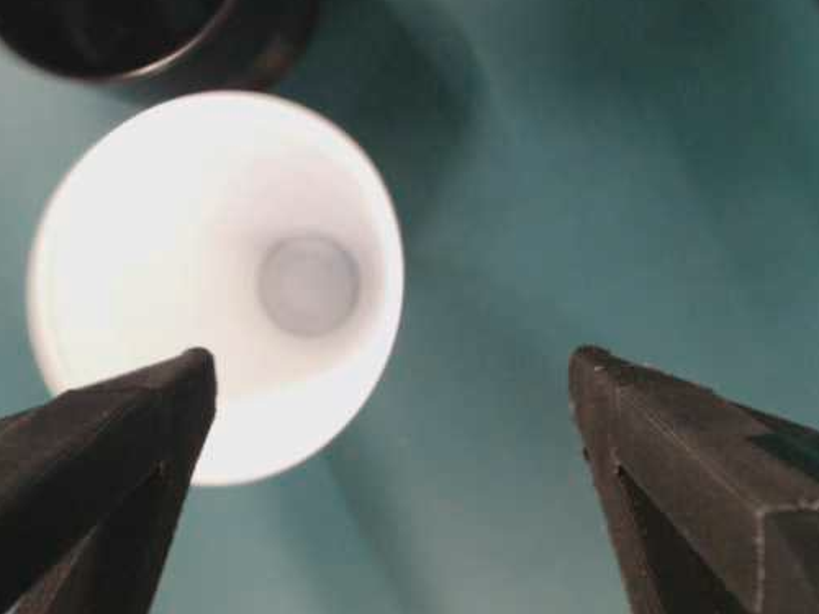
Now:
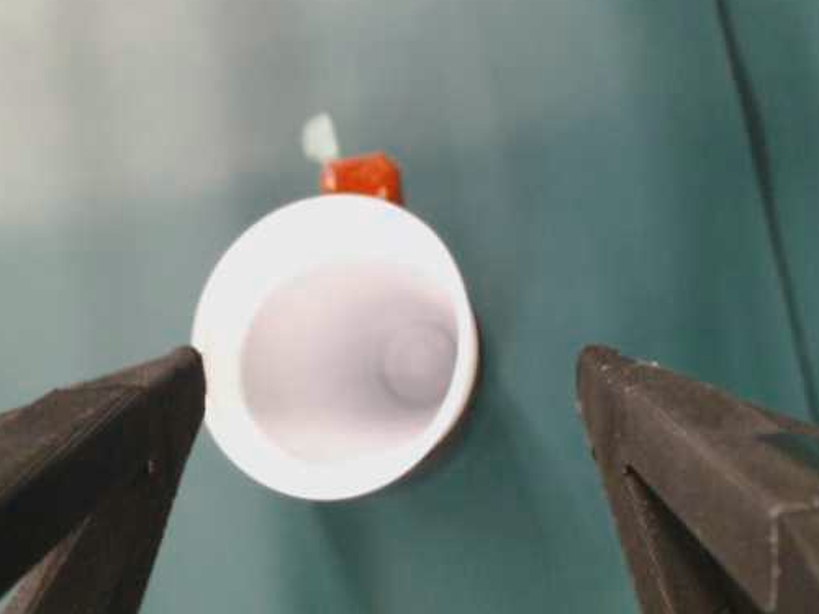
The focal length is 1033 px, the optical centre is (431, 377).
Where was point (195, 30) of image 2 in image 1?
out of view
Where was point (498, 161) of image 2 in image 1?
out of view
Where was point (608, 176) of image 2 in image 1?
out of view
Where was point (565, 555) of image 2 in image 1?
[484, 121]
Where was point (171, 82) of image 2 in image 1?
out of view
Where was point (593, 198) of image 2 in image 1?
out of view
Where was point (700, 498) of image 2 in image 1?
on the gripper
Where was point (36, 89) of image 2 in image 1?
out of view
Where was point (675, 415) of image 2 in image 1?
on the gripper
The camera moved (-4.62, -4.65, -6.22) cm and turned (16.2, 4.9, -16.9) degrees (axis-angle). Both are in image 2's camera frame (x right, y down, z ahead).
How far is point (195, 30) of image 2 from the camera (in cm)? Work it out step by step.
In image 1: out of view, so can't triangulate
Depth ≈ 38.1 cm
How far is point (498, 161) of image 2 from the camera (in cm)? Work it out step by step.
In image 1: out of view, so can't triangulate
Depth ≈ 36.8 cm
